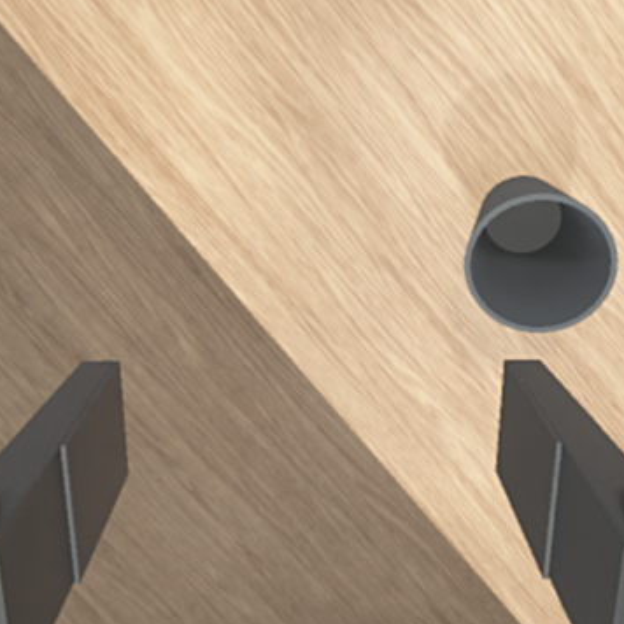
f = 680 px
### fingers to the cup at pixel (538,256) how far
About 31.0 cm straight-line.

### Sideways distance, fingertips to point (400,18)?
5.1 cm to the right.

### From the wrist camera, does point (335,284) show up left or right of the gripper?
From what I can see, right.

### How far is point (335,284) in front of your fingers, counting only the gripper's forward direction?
About 31.4 cm along the axis.

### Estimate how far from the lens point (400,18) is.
I'd say 39.0 cm.

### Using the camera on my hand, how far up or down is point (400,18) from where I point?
A correction of 8.7 cm up.

